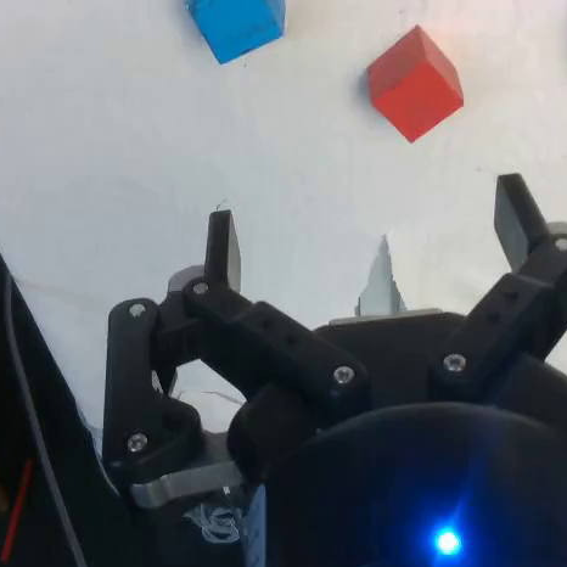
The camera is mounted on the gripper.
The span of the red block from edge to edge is sixty-three millimetres.
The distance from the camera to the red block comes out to five hundred twenty-one millimetres.
